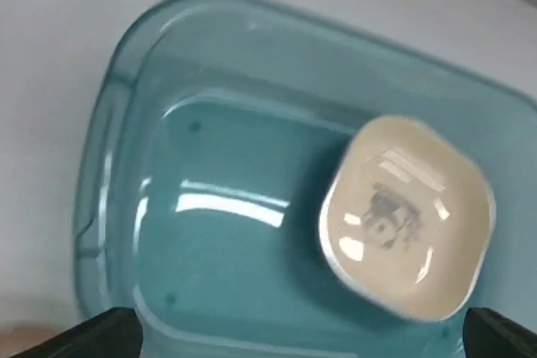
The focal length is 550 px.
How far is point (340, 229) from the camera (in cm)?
40.5
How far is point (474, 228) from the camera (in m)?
0.438
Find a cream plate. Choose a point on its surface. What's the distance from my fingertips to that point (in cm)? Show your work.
Where the fingertips would meet: pixel (299, 319), depth ≈ 14.9 cm
Cream plate: pixel (408, 205), depth ≈ 42.7 cm
Ahead = object depth - fingertip depth = 42.7 - 14.9 = 27.8 cm
Right of the fingertips ≈ 7.4 cm
Down from the fingertips ≈ -5.8 cm
Distance = sqrt(ahead^2 + right^2 + down^2) = sqrt(27.8^2 + 7.4^2 + (-5.8)^2) = 29.3 cm
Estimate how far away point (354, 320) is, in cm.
43.8
